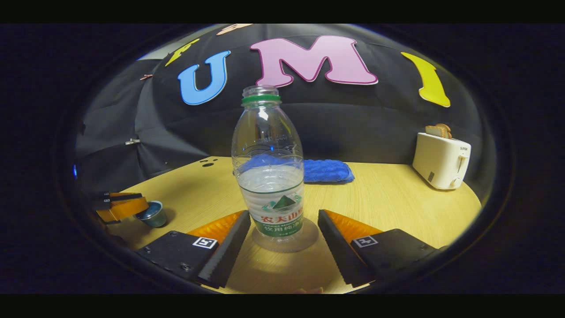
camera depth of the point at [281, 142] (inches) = 4.7
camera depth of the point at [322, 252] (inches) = 6.0
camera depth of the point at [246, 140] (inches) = 4.7
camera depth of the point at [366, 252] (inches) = 2.4
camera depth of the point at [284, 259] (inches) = 5.9
